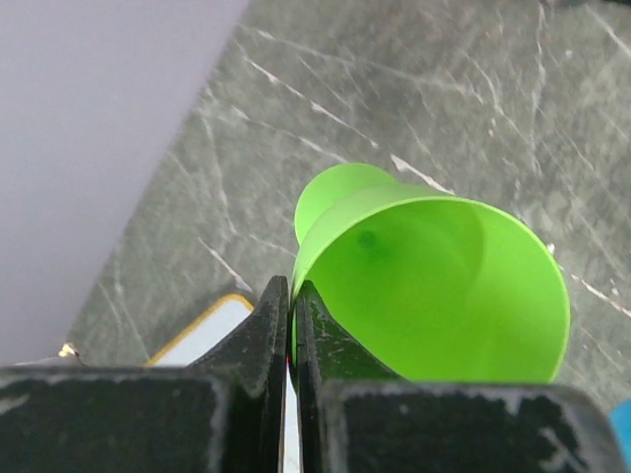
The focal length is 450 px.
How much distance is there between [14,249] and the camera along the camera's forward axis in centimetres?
52.2

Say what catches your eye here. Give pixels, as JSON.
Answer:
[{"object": "green glass", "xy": [438, 298]}]

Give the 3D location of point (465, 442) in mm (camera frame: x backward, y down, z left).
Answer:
(-31, 14, -10)

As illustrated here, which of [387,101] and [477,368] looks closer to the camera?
[477,368]

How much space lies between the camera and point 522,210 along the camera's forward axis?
42.5cm

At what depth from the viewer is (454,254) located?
0.18m

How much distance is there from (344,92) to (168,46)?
0.21m

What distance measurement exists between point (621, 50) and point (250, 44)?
1.278 feet

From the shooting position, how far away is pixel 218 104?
0.57 meters

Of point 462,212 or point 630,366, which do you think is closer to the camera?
point 462,212

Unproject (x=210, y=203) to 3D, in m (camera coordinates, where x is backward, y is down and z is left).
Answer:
(-0.576, -0.043, 0.136)

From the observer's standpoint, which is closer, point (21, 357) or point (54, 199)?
point (54, 199)

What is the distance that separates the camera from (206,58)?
0.56 metres

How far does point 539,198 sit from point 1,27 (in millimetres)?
502

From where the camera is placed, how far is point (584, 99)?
0.41m

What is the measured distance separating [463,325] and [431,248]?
0.03m

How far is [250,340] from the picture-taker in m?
0.09

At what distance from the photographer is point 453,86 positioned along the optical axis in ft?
1.49
